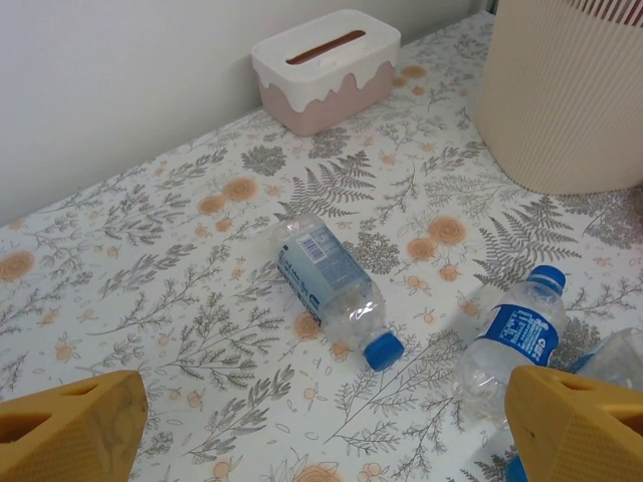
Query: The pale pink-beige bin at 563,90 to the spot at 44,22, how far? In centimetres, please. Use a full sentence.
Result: The distance of the pale pink-beige bin at 563,90 from the spot at 44,22 is about 52.6cm.
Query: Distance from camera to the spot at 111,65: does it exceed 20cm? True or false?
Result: True
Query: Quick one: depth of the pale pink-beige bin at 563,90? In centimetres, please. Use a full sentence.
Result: Looking through the camera, the pale pink-beige bin at 563,90 is about 36.4cm away.
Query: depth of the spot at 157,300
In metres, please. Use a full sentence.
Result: Seen from the camera, the spot at 157,300 lies at a depth of 0.404m.
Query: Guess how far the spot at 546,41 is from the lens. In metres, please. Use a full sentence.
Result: Relative to the camera, the spot at 546,41 sits at a depth of 0.360m.
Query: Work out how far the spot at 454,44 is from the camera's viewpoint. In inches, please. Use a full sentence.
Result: Seen from the camera, the spot at 454,44 lies at a depth of 27.2in.
